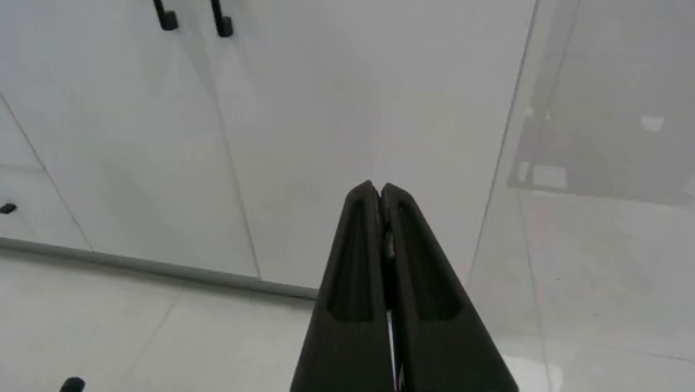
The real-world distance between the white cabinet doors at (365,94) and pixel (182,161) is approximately 12.9in.
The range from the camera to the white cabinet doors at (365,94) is 20.4in.
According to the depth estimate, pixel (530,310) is 33.1in from the camera.
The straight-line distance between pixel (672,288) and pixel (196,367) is 39.1in.
